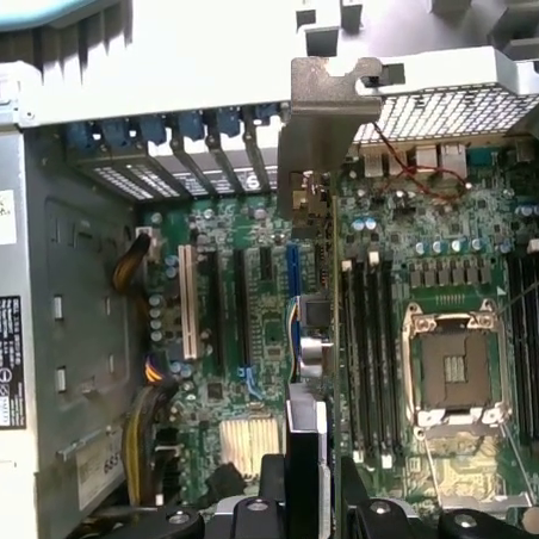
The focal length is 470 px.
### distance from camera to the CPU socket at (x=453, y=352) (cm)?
approximately 35.0 cm

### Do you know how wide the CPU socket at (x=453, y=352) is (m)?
approximately 0.077 m

